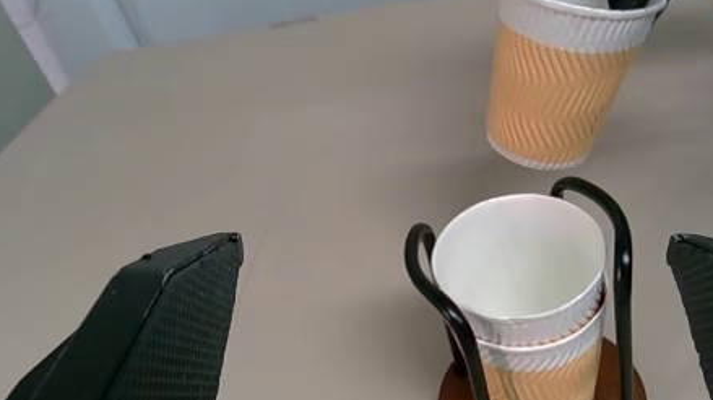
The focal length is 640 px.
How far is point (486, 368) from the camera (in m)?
0.27
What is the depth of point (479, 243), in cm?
29.0
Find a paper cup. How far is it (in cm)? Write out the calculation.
Position in the image: (567, 49)
Opposite edges: (501, 32), (617, 90)
Span in pixels = √((617 − 501)² + (90 − 32)²) = 130 px
Actual span ≈ 5.9 cm
Depth = focal length × actual span ÷ span in pixels = 640 × 5.9 ÷ 130 = 29.0 cm
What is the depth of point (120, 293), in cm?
7.4
